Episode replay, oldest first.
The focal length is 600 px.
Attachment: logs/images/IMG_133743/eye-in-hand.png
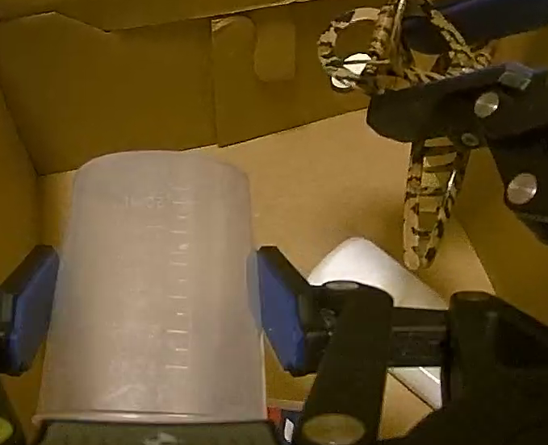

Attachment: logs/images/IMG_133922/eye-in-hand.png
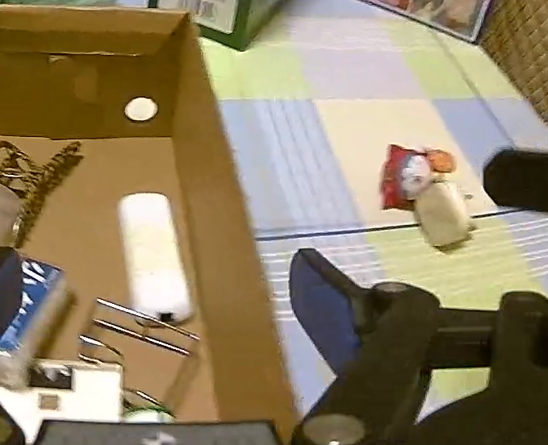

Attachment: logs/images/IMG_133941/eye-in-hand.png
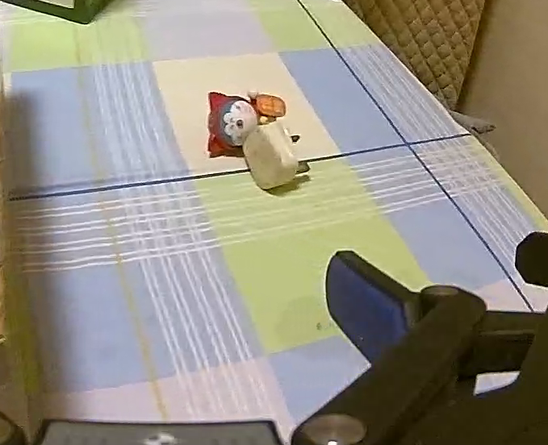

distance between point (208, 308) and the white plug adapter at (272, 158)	142 mm
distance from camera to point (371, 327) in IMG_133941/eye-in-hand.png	119 mm
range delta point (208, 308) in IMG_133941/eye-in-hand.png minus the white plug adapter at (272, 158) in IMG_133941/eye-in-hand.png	-76 mm
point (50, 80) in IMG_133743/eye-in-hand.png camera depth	252 mm
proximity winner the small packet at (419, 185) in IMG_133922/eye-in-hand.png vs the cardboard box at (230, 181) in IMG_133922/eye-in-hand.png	the cardboard box
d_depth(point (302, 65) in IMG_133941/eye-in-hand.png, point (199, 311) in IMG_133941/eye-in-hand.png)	241 mm
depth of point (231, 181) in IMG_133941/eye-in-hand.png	502 mm
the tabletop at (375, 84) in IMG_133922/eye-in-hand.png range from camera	654 mm
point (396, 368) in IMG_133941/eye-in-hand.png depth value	81 mm
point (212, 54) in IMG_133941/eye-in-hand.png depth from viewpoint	629 mm
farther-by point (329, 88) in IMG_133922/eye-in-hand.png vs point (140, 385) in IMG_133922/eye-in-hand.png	269 mm
